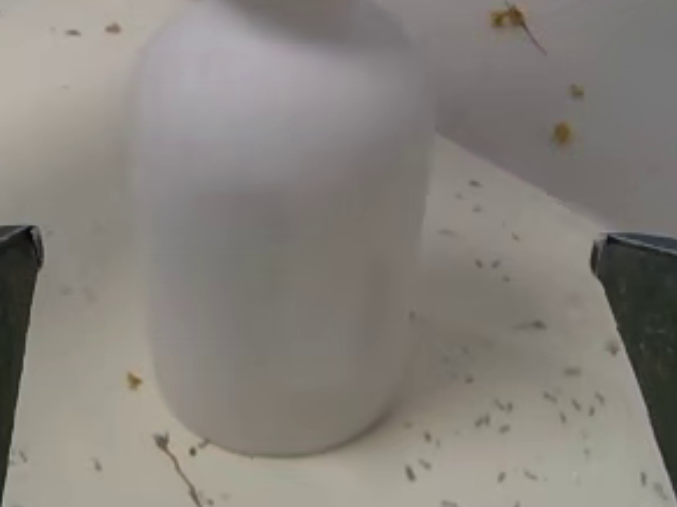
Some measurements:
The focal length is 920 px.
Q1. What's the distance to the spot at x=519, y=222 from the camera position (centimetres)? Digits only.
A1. 34.8

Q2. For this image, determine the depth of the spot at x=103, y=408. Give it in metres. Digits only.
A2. 0.265

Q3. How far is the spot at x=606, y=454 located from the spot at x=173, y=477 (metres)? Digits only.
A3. 0.119

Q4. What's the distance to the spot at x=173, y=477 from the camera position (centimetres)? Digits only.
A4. 24.9

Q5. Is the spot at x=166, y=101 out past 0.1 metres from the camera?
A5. yes

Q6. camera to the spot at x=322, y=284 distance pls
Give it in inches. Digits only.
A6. 8.6

